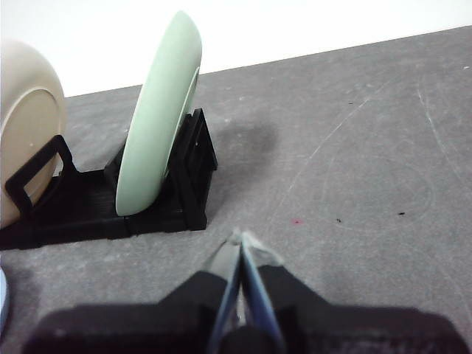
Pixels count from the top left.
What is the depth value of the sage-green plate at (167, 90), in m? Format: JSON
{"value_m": 0.238}
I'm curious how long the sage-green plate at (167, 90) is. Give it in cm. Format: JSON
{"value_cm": 17.4}
